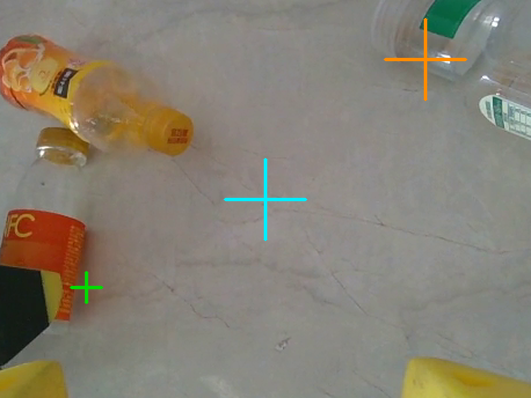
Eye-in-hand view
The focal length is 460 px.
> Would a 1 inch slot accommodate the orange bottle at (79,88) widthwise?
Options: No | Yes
No
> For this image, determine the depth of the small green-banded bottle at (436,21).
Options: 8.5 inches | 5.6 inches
8.5 inches
